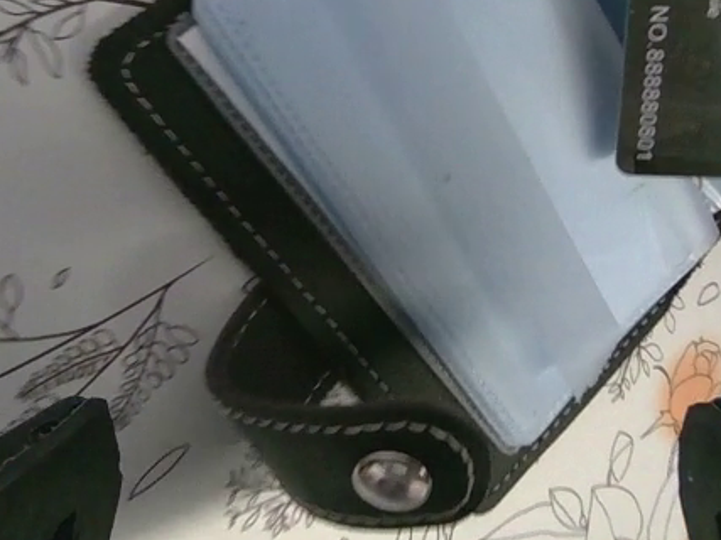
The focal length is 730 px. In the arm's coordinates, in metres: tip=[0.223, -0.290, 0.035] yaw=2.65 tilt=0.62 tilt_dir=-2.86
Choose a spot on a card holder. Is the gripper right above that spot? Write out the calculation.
Card holder: pixel (387, 448)
Going straight down, the gripper lands at: (402, 439)
Offset right in the image ≈ -0.005 m
Offset up in the image ≈ 0.002 m
Image right, in the arm's axes = (cos(yaw), sin(yaw)) = (cos(2.65), sin(2.65)) = (-0.882, 0.472)
Image up, in the arm's axes = (-sin(yaw), cos(yaw)) = (-0.472, -0.882)
Move = offset right × image right + offset up × image up = -0.005 × (-0.882, 0.472) + 0.002 × (-0.472, -0.882) = (0.003, -0.004) m
Goal = tip + move = (0.223, -0.290) + (0.003, -0.004) = (0.226, -0.294) m
Length of the move = √(0.003² + (-0.004)²) = 0.005 m
Lined up (within 0.02 m)? 0.005 < 0.02, so yes
